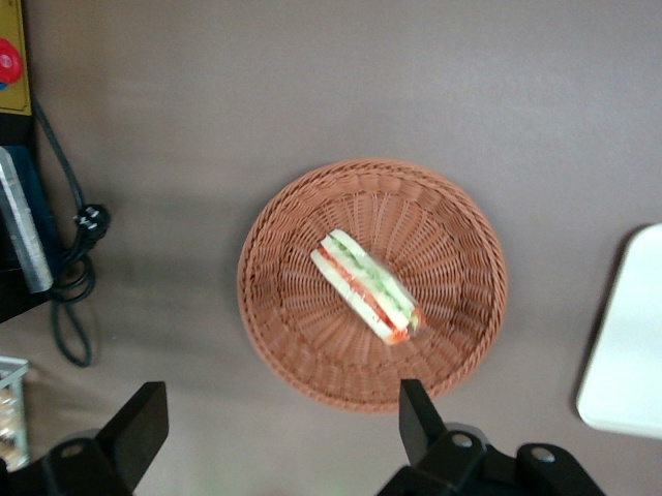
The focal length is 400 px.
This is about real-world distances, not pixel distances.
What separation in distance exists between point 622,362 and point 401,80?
432 mm

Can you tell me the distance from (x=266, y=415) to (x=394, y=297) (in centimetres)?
29.3

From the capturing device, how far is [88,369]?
0.554 m

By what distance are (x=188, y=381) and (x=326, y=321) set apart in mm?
216

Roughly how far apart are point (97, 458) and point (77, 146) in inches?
19.16

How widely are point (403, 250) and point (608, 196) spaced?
236 mm

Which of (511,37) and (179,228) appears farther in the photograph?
(179,228)

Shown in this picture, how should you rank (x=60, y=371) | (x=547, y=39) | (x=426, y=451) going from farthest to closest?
(x=60, y=371) → (x=547, y=39) → (x=426, y=451)

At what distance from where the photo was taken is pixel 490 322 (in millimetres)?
437

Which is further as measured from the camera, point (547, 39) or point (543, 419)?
point (543, 419)

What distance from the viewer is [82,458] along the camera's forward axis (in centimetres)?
9.9

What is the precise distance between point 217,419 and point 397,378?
26.2 cm

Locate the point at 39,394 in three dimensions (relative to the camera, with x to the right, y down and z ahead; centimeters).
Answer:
(-42.1, 20.2, 57.1)

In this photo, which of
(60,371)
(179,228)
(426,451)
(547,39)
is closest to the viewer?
(426,451)

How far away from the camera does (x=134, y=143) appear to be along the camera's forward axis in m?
0.472

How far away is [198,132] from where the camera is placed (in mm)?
463

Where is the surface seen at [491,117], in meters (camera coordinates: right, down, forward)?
(0.172, -0.149, 0.436)

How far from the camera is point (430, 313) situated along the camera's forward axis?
0.484 meters

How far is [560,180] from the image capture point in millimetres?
447

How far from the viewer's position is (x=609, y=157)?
1.435 feet

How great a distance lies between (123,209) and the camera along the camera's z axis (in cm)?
49.3

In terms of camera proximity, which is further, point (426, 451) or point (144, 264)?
point (144, 264)

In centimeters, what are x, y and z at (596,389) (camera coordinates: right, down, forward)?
(33.1, 17.2, 50.3)
